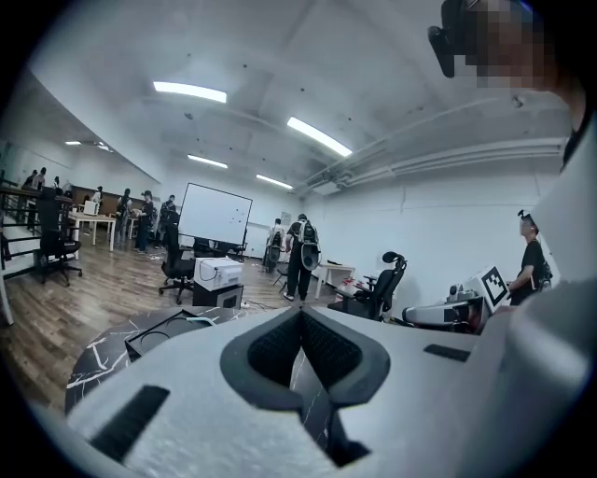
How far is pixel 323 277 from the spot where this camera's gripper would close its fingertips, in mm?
4294

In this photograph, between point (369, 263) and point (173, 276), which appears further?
point (369, 263)

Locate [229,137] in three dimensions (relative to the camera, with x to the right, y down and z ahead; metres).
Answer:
(-1.913, -2.754, 3.181)

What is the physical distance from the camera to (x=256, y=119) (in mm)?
2413

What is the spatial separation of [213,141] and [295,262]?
4.170 m

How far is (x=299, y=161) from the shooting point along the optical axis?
401.8cm

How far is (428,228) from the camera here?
1.979 m

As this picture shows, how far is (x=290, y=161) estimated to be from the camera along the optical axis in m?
4.056

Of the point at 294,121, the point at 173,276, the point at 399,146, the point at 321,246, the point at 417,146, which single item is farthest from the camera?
the point at 321,246

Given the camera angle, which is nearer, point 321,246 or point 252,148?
point 252,148

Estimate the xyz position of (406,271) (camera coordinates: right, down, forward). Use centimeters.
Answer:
(200.1, 62.9, 221.0)

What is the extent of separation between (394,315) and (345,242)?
213.2cm

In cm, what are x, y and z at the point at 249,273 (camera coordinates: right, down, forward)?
(-135.6, 99.1, 372.9)

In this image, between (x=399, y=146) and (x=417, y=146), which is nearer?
(x=417, y=146)

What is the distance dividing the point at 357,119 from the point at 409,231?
7.993ft

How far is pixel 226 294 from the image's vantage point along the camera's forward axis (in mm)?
1299

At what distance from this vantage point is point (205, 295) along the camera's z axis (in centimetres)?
120.3

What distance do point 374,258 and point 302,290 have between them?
1712 millimetres

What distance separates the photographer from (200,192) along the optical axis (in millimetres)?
2137

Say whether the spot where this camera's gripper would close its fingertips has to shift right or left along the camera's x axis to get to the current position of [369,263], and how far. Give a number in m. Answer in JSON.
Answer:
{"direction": "right", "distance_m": 1.596}

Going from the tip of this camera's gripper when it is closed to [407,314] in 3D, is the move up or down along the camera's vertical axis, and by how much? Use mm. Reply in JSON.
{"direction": "down", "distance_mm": 71}

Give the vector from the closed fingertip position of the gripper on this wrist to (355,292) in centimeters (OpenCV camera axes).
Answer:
(97.9, 89.9, 212.5)

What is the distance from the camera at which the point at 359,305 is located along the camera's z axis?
1.397 meters

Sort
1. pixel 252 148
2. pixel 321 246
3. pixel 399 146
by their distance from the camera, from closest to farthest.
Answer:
pixel 399 146 < pixel 252 148 < pixel 321 246

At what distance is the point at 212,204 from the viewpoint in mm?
2264

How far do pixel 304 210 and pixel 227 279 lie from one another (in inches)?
203.62

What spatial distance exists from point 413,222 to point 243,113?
13.396ft
